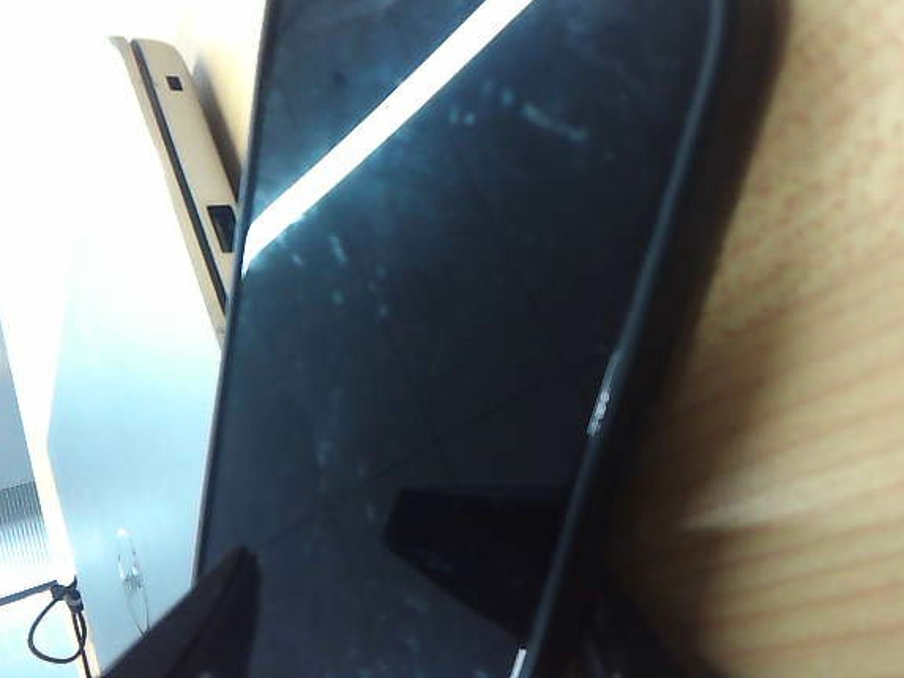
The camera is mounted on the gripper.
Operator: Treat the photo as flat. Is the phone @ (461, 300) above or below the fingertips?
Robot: In the photo, the phone @ (461, 300) is above the fingertips.
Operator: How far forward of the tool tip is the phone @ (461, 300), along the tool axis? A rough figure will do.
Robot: Roughly 1 centimetre ahead of the tips.
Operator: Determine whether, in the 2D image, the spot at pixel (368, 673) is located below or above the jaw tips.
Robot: The spot at pixel (368, 673) appears below the jaw tips in the 2D image.
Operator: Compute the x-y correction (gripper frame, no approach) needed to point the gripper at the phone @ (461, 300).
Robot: It's 6 mm to the right and 37 mm up.
